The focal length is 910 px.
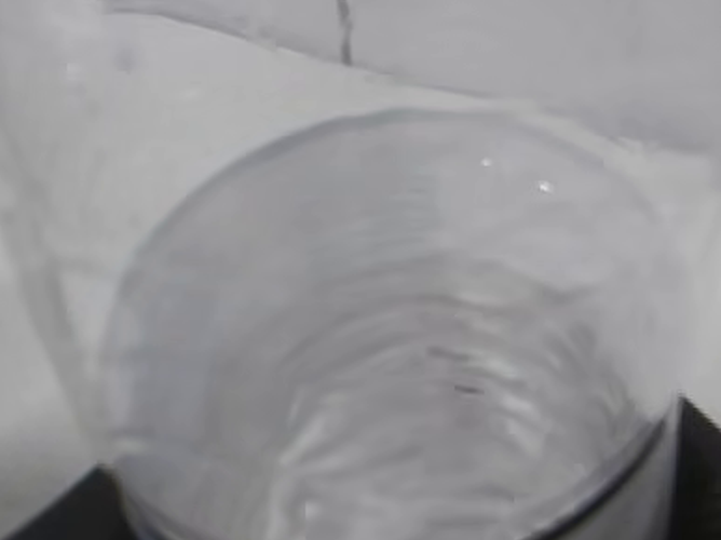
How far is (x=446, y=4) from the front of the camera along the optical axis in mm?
445

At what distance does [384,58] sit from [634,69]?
13.5cm

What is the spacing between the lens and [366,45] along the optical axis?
1.577ft

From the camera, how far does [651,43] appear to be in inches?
15.34

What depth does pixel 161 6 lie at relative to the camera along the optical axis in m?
0.558

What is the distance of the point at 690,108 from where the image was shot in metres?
0.389

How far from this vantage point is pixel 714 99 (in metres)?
0.381

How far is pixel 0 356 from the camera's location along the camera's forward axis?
317mm

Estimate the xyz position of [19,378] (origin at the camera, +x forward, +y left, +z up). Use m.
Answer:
(0.306, 0.109, -0.035)

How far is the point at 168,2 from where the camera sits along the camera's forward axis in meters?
0.555

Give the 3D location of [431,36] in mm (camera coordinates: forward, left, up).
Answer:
(457, -36, 118)

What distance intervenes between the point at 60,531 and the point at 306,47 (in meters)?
0.443

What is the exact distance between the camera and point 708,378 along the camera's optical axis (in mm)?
274

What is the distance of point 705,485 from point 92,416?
0.753ft

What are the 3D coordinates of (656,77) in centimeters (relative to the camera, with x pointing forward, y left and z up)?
(39.5, -13.1, 8.5)
